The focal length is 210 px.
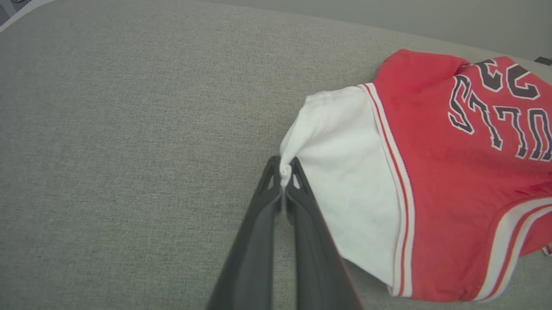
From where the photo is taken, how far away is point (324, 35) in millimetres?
298

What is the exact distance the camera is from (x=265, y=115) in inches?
8.23

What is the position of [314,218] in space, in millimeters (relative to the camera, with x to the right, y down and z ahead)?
(13, 24, 70)

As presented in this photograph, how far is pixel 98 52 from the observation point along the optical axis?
0.758 feet

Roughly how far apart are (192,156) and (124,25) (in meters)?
0.220

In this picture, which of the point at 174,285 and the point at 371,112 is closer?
the point at 174,285

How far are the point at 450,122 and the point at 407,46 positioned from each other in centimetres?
17.3

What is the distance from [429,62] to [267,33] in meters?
0.205

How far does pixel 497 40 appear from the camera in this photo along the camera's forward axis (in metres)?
0.501

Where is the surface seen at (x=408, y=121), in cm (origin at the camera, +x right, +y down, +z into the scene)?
(12.8, -2.5, 20.1)

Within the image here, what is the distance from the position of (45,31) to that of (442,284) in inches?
19.66

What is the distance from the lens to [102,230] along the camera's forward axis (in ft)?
0.487

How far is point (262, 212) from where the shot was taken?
0.072 meters

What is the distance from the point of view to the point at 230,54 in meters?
0.247

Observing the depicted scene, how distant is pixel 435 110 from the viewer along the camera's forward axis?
0.684 feet

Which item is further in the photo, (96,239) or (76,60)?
(76,60)

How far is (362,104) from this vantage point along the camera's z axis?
0.623 feet

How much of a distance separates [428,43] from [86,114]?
1.550ft

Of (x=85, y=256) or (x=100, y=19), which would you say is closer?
(x=85, y=256)

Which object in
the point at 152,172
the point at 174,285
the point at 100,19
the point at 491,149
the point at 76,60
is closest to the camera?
the point at 174,285

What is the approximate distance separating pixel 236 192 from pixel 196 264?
0.190 feet

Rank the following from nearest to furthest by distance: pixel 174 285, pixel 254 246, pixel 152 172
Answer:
pixel 254 246
pixel 174 285
pixel 152 172

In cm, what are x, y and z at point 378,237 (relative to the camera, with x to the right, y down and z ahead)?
(7.6, 6.7, 15.4)
